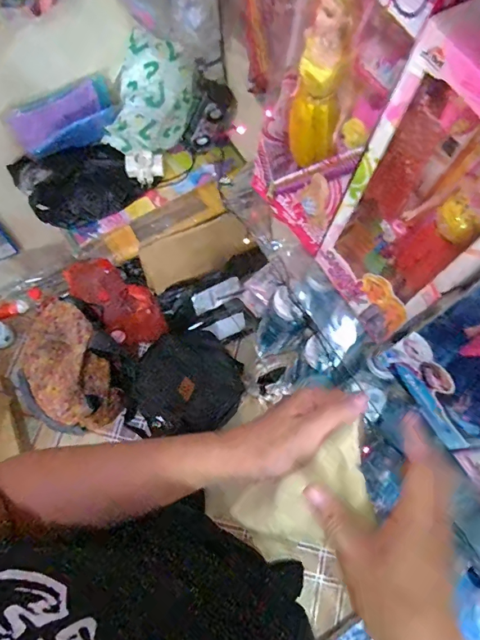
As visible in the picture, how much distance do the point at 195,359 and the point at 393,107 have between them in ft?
3.76

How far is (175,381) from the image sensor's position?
1.41 m

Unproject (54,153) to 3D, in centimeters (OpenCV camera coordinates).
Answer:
(-44.1, -39.6, 100.9)

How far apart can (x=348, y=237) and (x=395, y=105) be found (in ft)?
0.72

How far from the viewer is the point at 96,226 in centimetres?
103.4

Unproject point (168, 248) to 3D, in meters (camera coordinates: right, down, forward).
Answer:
(-0.180, -0.180, 1.074)

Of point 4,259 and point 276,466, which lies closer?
point 276,466

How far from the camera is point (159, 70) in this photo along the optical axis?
3.084 ft

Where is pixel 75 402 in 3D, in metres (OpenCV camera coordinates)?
(-0.460, 0.229, 1.184)

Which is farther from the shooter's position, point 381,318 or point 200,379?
point 200,379

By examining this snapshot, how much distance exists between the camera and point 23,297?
4.984 ft

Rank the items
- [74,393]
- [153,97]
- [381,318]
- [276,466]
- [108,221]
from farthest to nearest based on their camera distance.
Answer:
[74,393] > [108,221] > [153,97] > [381,318] > [276,466]

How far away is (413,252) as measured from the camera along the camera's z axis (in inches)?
16.45

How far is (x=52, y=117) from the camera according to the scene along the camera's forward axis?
3.226 ft

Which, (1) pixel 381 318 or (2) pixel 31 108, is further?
(2) pixel 31 108

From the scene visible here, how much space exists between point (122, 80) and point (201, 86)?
0.627 ft

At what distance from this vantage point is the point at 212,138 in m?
1.07

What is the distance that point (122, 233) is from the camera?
107.1 cm

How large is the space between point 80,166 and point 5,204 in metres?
0.35

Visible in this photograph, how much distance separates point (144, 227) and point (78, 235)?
16.2cm

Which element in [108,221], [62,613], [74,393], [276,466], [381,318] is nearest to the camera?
[62,613]

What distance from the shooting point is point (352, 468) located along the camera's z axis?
34.3 centimetres

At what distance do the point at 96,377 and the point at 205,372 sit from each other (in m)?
0.36
